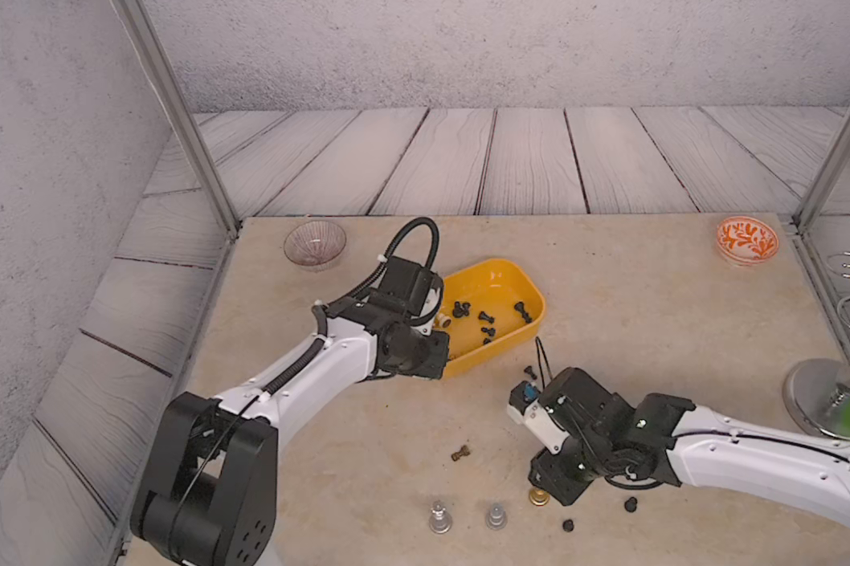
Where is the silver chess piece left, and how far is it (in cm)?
(439, 523), 83.7 cm
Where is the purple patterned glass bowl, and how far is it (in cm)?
(314, 242), 116.7 cm
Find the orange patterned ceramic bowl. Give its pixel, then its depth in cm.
(747, 242), 116.6 cm
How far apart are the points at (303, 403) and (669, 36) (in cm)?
80.7
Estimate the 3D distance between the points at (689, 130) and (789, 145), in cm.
20.4
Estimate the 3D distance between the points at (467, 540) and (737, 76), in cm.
85.7
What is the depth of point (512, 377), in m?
1.009
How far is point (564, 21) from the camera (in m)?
0.965
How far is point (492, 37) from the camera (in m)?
0.985
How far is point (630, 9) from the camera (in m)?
0.948
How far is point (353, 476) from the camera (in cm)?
89.7
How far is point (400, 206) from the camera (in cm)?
125.5
